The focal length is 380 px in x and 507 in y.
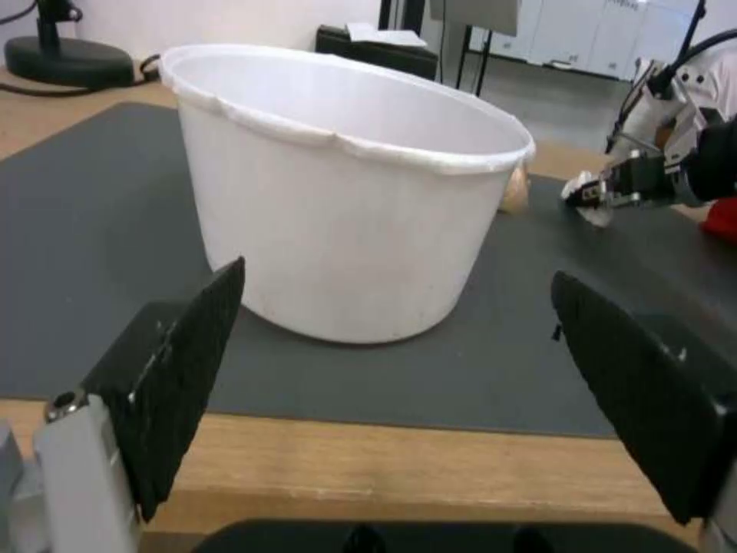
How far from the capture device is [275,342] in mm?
206

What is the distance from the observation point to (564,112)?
3.028m

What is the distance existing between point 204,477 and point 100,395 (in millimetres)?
90

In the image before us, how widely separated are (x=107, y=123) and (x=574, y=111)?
3.406 metres

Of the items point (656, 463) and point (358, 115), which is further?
point (358, 115)

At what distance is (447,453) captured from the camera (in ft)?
0.571

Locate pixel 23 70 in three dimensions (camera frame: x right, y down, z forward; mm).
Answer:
(-437, -199, 469)

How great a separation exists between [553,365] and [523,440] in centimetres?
6.4

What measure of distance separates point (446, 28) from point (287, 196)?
9.074ft

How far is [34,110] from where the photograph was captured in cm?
39.4

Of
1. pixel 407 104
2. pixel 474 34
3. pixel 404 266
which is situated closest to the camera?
pixel 404 266

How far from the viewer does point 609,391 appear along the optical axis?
96 millimetres

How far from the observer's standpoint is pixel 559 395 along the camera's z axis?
215mm

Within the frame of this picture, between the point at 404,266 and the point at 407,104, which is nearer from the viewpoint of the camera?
the point at 404,266

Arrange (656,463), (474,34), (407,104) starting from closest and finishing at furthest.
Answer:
(656,463) < (407,104) < (474,34)

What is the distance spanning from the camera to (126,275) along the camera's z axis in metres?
0.222

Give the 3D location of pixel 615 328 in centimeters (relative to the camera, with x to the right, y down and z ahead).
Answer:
(6.2, 0.9, 9.3)

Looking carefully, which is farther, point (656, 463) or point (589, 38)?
point (589, 38)

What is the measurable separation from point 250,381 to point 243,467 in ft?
0.124

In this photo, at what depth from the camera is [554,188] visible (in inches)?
20.75

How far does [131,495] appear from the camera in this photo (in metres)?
0.069

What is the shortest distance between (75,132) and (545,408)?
1.457 feet

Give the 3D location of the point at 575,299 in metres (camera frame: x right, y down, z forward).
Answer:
(0.062, 0.004, 0.110)
